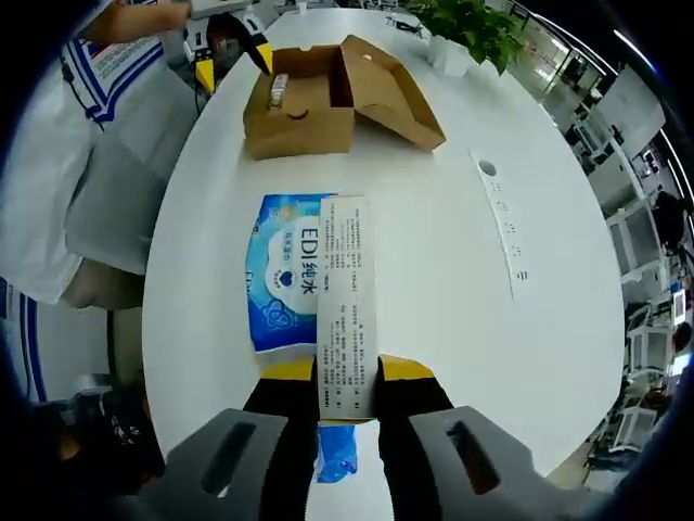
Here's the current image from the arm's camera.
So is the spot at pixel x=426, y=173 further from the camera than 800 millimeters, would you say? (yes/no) No
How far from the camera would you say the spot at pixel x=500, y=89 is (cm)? 51.9 centimeters
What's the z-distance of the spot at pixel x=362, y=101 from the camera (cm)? 27.7 centimeters
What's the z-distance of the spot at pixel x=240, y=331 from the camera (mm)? 247 millimeters
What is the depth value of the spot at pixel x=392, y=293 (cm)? 27.3 centimeters
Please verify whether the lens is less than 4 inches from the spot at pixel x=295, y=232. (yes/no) No
